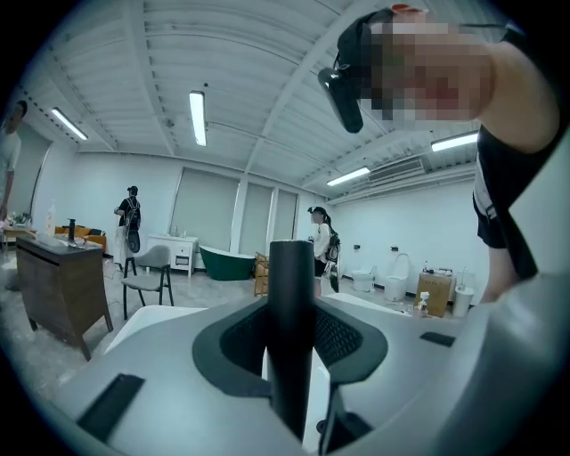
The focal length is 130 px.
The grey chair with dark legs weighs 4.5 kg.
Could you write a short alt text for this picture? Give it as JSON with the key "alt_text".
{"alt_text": "Fisheye view of a bright white room with bathroom fixtures and furniture, where several people stand around and one leans in close wearing a head-mounted device."}
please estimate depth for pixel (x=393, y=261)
The depth is 9.1 ft.
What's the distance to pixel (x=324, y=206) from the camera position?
15.3 ft, roughly.
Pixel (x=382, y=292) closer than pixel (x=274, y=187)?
yes
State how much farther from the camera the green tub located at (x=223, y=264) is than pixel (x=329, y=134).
The gap is 1.7 ft.
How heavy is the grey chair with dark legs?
The grey chair weighs 4.5 kg.
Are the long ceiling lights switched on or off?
The long ceiling lights are switched on.
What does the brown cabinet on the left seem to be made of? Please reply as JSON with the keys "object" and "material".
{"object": "brown cabinet", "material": "wood"}
